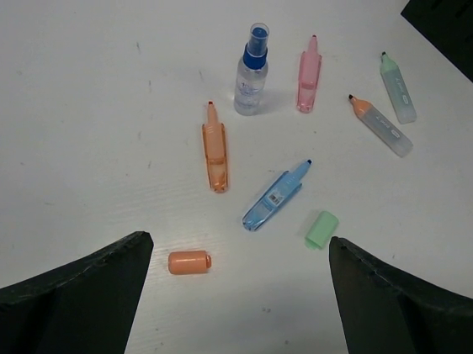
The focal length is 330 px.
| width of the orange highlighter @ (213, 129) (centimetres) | 2.4 |
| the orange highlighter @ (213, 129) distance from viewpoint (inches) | 15.3 |
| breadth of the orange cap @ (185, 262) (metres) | 0.023 |
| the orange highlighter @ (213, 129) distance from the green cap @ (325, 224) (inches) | 6.7 |
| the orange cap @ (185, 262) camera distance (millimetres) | 349 |
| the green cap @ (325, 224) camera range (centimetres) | 37.7 |
